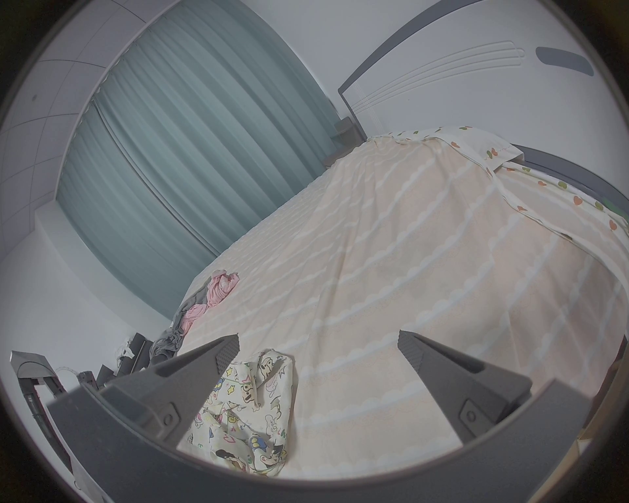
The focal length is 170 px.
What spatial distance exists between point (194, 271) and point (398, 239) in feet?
6.805

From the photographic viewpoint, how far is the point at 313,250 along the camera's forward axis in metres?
0.512

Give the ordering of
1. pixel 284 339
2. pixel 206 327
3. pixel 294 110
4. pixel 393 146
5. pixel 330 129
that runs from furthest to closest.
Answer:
pixel 330 129, pixel 294 110, pixel 206 327, pixel 393 146, pixel 284 339

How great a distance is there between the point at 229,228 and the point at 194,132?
0.935 meters

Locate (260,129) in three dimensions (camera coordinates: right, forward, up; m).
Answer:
(-0.437, 1.163, 0.995)

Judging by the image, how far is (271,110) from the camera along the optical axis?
1.112 meters

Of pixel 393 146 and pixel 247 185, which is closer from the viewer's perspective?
pixel 393 146

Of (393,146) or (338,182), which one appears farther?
(338,182)

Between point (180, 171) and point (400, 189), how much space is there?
1720 mm

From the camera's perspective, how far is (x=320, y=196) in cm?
81.5

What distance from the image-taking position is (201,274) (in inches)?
54.19

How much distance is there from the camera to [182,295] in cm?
182.2

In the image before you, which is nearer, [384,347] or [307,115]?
[384,347]

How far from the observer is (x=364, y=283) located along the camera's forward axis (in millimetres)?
313

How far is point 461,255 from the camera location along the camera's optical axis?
0.215m

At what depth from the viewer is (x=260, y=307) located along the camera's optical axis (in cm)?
47.0

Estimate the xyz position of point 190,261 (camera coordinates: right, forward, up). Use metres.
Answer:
(-1.380, 1.622, -0.104)

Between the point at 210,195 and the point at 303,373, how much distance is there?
1609mm

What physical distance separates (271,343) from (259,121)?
60.04 inches

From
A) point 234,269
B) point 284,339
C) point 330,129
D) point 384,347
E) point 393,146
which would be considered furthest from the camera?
point 330,129

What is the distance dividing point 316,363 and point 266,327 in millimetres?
189

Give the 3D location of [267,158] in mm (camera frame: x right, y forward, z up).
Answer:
(-396, 1298, 787)

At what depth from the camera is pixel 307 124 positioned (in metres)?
1.248
